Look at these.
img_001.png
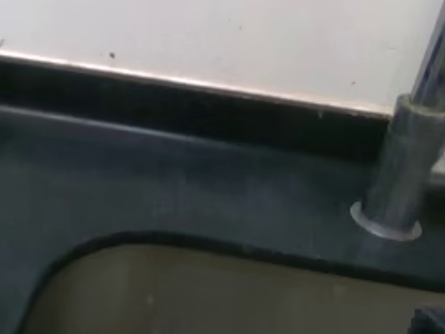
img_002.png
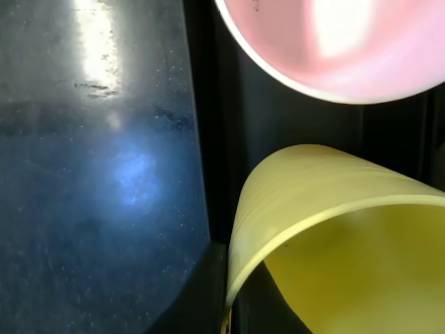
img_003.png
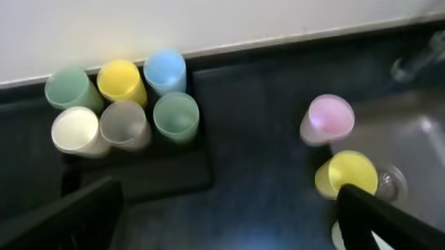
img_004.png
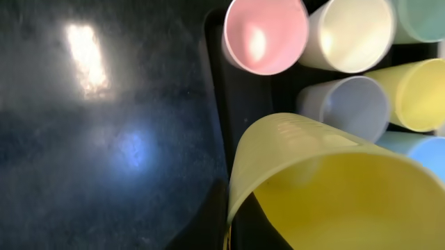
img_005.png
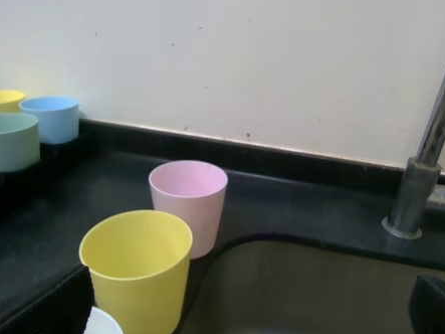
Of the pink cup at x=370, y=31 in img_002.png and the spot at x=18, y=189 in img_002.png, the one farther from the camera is the spot at x=18, y=189 in img_002.png.
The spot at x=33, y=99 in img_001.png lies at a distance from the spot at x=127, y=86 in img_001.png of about 0.086 m.
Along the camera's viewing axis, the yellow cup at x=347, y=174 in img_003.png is 0.372 m out.
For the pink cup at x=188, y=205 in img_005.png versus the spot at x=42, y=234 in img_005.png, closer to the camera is the pink cup at x=188, y=205 in img_005.png.
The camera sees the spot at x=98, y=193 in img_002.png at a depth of 0.178 m.
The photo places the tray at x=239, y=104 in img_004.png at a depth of 0.293 m.
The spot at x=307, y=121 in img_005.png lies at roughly 0.483 m from the camera.
